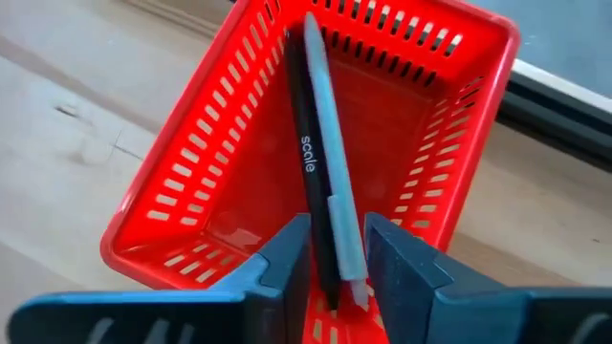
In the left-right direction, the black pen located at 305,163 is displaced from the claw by 1.4 centimetres left.
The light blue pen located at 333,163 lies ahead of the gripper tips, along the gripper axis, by 4.1 centimetres.
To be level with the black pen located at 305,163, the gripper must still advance 4.7 centimetres.
